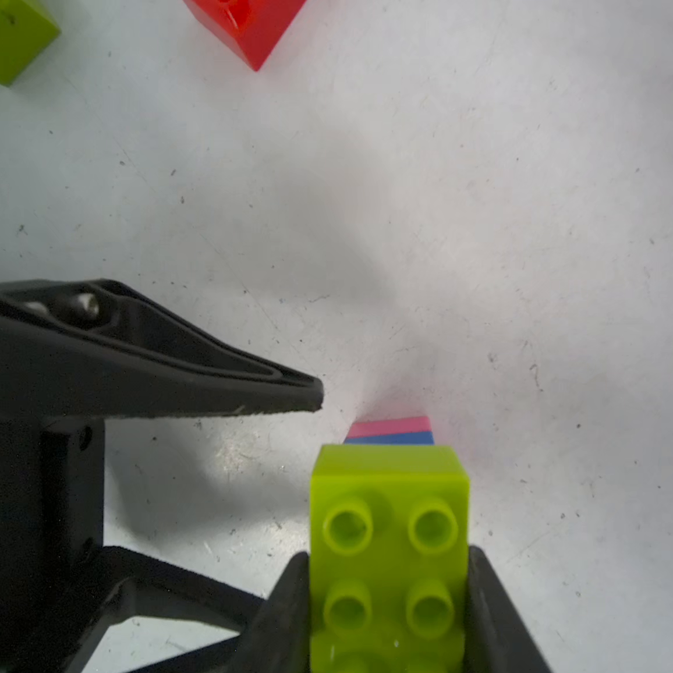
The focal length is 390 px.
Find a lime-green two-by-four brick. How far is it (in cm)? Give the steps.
Location: (390, 496)
Endpoints: (309, 571), (465, 572)
Apparent size = √((465 − 309)² + (572 − 571)²) = 156 px
Actual size ≈ 3.2 cm
Depth = focal length × actual size / apparent size = 390 × 3.2 / 156 = 8.0 cm
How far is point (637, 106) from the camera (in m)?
0.14
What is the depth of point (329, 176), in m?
0.15
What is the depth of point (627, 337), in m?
0.15
